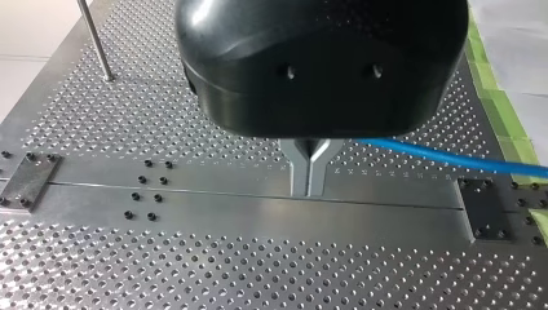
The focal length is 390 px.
Of point [42, 70] and point [251, 163], the one farther from the camera is point [42, 70].
As the crow flies, point [58, 137] to point [42, 70] is 19.2cm.
Between point [147, 247] and point [261, 200], the distance is 15.7cm.
Point [502, 52] and point [158, 82] sit about 67.0cm from each other.
